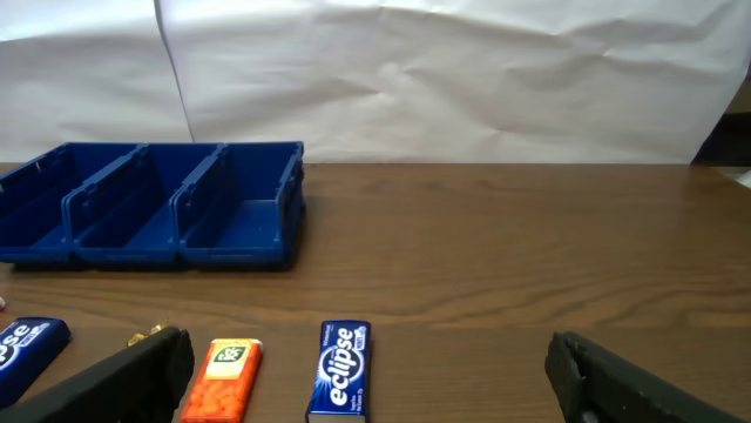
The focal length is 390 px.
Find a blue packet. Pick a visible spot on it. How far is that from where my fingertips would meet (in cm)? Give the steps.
Where the fingertips would meet: at (374, 333), depth ≈ 9.9 cm
Blue packet: at (337, 405), depth ≈ 23.9 cm
Ahead = object depth - fingertip depth = 23.9 - 9.9 = 14.0 cm
Right of the fingertips ≈ -2.3 cm
Down from the fingertips ≈ 8.8 cm
Distance = √(ahead² + right² + down²) = √(14.0² + (-2.3)² + 8.8²) = 16.7 cm
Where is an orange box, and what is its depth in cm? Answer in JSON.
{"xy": [220, 393], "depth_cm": 25.4}
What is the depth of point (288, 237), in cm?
38.7
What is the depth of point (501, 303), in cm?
34.7
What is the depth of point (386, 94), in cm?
56.3
